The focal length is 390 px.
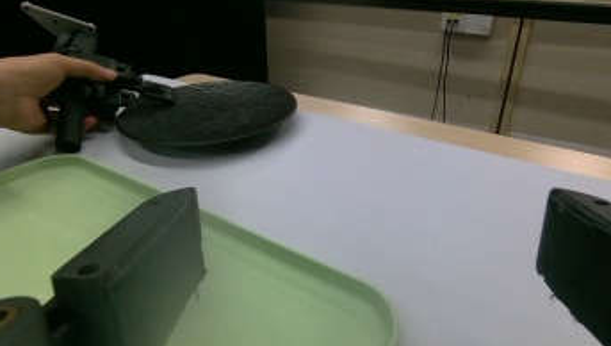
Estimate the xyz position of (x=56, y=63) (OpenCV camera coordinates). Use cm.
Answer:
(-25.6, -11.3, 41.9)

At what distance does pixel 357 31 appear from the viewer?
161.1cm

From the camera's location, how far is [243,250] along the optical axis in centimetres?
27.5

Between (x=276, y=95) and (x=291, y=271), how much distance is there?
30.7 centimetres

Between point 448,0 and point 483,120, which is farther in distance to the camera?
point 483,120

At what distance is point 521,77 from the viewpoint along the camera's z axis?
1.347 m

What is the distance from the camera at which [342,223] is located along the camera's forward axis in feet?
0.992

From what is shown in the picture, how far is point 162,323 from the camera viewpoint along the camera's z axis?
0.243 feet

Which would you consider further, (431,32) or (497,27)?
(431,32)

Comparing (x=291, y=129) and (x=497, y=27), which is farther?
(x=497, y=27)

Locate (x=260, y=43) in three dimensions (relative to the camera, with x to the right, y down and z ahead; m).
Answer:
(-0.169, -0.502, 1.531)

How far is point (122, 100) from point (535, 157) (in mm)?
499

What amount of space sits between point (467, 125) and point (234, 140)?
1.342 meters

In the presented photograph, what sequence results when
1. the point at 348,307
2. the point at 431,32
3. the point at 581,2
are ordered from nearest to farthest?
the point at 348,307 < the point at 581,2 < the point at 431,32

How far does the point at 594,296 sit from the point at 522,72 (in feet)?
4.943

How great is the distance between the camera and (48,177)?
0.378m

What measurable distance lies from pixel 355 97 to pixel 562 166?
138.9 cm

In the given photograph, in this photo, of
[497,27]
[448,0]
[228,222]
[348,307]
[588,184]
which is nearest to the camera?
[348,307]

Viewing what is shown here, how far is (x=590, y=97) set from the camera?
4.119 feet

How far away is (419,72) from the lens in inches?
60.63

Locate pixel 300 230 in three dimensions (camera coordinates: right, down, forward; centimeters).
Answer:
(-0.3, 4.5, 29.8)

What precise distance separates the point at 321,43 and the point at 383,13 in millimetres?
320

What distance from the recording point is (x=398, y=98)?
1.639 m
